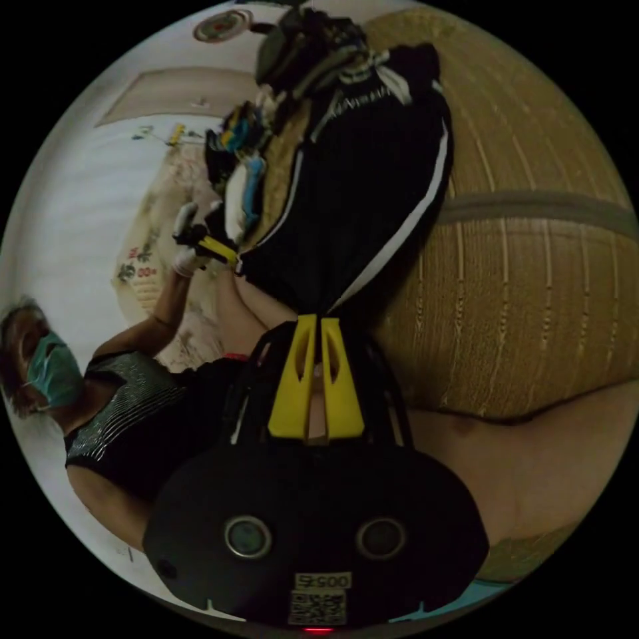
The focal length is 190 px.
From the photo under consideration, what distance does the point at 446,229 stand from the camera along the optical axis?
0.737 ft

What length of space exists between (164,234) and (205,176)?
679mm

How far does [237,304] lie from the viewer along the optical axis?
66.7 cm

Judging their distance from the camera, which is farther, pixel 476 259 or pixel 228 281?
pixel 228 281

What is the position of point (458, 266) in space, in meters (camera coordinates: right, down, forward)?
(0.213, -0.088, 0.222)

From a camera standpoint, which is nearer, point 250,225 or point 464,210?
point 464,210

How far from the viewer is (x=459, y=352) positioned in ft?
0.765

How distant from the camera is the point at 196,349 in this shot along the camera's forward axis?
155.9 centimetres

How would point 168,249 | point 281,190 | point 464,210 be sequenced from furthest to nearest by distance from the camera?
point 168,249, point 281,190, point 464,210

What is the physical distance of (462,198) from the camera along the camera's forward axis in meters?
0.189

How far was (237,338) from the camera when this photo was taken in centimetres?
65.6

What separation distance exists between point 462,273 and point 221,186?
5.919 ft

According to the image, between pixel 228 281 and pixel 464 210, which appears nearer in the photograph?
pixel 464 210

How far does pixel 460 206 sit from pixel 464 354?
223 mm

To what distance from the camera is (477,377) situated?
209 mm

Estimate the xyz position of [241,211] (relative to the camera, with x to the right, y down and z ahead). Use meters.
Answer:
(-0.391, -0.608, 0.842)

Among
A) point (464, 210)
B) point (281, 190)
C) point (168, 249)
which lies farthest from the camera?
point (168, 249)

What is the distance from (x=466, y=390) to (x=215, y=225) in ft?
5.873

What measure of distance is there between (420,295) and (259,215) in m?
0.943

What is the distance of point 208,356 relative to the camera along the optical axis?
161.9 centimetres

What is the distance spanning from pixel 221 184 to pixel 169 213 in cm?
55.9

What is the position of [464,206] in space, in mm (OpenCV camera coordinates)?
(222, -179, 191)

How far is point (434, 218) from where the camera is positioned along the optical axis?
0.237 metres
